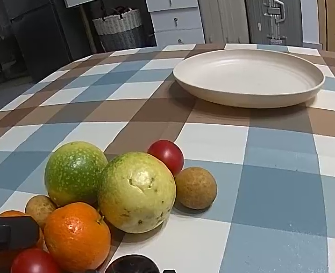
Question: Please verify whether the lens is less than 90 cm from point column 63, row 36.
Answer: nope

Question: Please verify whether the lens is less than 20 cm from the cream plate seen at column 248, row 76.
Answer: nope

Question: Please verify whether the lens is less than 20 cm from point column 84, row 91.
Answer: nope

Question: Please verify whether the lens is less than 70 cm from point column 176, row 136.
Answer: yep

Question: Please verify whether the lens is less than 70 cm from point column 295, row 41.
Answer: nope

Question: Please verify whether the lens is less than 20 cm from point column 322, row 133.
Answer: nope

